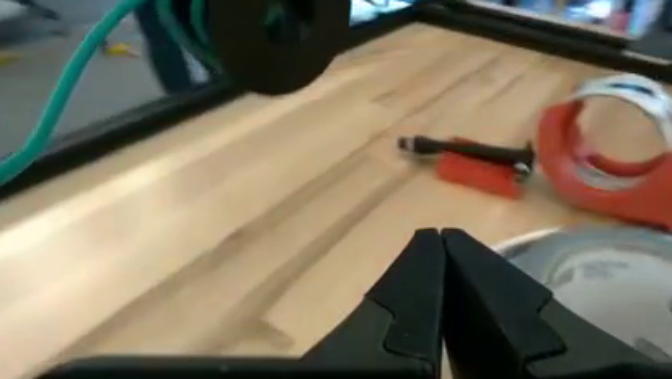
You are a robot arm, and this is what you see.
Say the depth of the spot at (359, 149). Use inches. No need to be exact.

17

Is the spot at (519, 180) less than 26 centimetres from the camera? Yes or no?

no

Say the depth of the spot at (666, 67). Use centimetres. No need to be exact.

56

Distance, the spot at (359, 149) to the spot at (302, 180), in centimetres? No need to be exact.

6

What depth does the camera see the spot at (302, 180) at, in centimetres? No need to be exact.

40

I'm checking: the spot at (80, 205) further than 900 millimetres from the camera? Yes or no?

no

